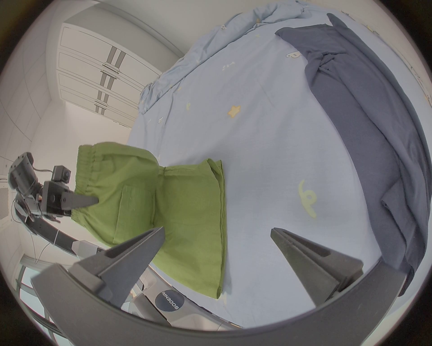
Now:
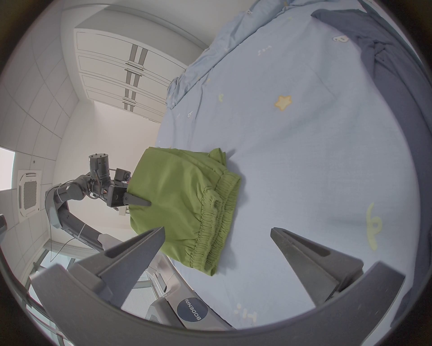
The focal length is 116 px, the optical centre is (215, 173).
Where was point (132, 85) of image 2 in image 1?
[106, 88]
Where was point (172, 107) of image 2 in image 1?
[144, 112]
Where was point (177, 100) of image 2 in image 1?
[149, 105]
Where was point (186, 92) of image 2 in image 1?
[158, 98]
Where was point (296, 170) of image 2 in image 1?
[240, 161]
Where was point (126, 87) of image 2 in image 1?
[99, 89]
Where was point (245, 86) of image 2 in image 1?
[208, 97]
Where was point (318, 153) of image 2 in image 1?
[256, 147]
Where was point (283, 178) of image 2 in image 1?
[231, 168]
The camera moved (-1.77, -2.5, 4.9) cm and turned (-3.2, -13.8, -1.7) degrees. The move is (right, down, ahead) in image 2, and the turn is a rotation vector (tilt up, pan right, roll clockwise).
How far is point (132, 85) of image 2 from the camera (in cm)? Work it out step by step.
Match in image 1: (106, 88)
Lens distortion: too large to triangulate
Estimated depth ~ 115.8 cm
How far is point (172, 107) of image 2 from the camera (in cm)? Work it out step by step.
Match in image 1: (144, 112)
Lens distortion: too large to triangulate
Estimated depth ~ 87.2 cm
